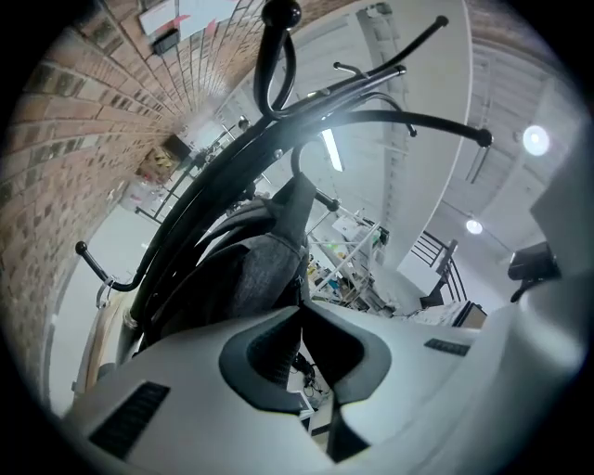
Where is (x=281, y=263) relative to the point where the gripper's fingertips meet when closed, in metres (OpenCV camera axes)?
(-0.023, -0.030, 0.006)

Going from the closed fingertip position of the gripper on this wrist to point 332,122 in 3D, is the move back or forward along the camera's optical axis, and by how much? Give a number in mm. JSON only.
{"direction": "forward", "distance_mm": 25}

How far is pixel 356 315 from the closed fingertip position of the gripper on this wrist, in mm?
43

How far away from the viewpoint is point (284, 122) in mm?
130

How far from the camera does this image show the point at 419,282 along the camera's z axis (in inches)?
106.80

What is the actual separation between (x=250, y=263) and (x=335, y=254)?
1.616 metres

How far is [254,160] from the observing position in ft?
0.443

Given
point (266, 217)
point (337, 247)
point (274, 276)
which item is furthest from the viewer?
point (337, 247)

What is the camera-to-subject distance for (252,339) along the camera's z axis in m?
0.060

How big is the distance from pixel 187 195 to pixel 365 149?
2379mm

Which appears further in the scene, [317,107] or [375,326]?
[317,107]

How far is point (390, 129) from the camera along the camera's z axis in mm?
1248

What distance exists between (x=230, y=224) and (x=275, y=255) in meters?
0.116

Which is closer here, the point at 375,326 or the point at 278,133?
the point at 375,326

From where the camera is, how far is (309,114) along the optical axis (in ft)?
0.433

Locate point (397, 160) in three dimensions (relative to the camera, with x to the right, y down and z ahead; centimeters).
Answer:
(133.0, -101.1, 152.5)

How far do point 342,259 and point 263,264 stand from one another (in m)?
1.527

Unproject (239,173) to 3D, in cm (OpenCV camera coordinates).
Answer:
(-6.2, -6.6, 13.5)

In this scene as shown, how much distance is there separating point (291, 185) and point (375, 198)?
112.99 inches

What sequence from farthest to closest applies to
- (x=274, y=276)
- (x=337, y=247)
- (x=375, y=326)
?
(x=337, y=247), (x=274, y=276), (x=375, y=326)

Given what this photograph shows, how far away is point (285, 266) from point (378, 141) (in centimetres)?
216.6

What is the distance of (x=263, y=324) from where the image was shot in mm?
74

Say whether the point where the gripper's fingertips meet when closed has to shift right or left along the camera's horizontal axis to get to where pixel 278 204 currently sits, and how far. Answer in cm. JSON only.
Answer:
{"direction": "left", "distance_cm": 3.9}

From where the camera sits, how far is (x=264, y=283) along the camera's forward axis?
11.4 cm

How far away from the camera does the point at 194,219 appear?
13.2cm

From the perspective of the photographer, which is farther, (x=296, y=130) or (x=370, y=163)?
(x=370, y=163)

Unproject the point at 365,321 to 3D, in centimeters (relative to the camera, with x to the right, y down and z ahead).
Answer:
(3.9, 5.1, 7.1)
